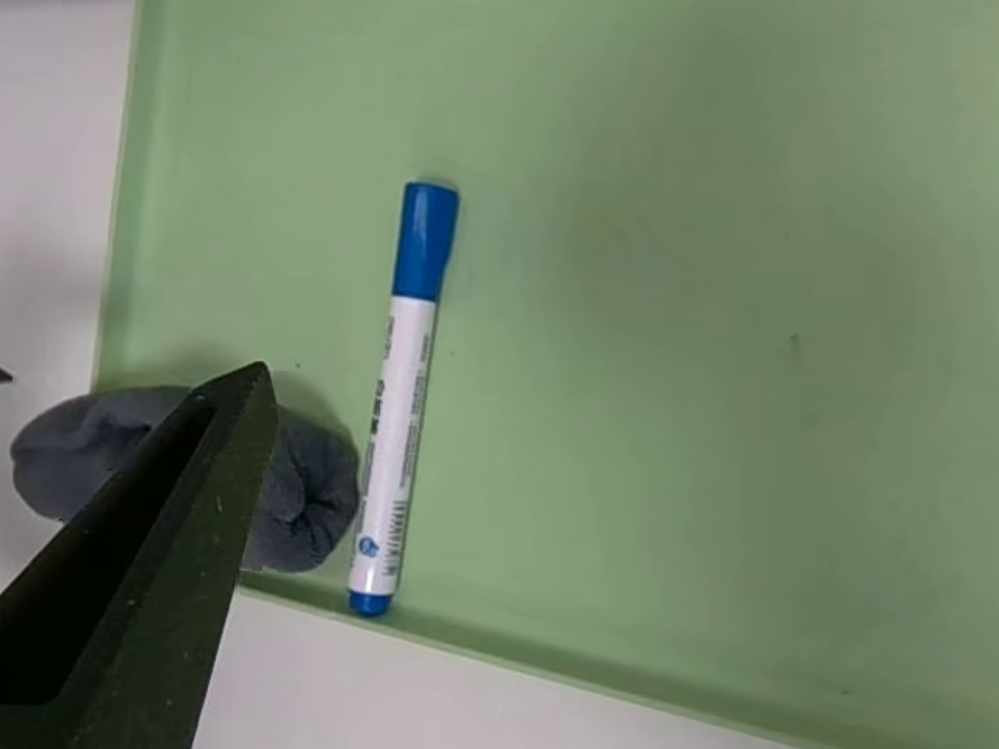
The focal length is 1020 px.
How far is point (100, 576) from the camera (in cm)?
9.2
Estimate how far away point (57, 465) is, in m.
0.34
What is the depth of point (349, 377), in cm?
36.3
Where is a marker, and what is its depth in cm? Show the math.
Pixel: (427, 200)
Edge pixels: (370, 616), (433, 183)
Size in the image = √((433 - 370)² + (616 - 183)²) = 438 px
Physical size ≈ 14.7 cm
Depth = focal length × physical size / size in the image = 1020 × 14.7 / 438 = 34.2 cm
